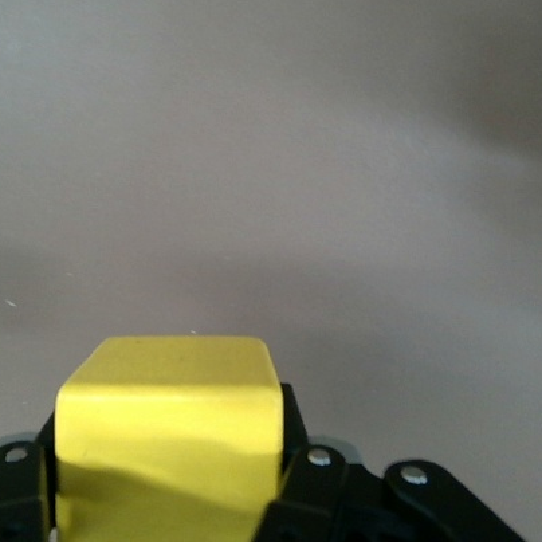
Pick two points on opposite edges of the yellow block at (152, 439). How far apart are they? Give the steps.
Actual size ~ 5.0 cm
Endpoints: (55, 439), (282, 439)
Apparent size = 282 - 55 = 227 px
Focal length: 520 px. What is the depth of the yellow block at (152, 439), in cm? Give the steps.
Distance from the camera = focal length * actual size / apparent size = 520 * 5.0 / 227 = 11.5 cm
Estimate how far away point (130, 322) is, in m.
0.342
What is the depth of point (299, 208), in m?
0.340
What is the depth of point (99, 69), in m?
0.317
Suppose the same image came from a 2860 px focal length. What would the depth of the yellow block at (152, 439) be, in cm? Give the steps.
Distance from the camera = focal length * actual size / apparent size = 2860 * 5.0 / 227 = 63.0 cm
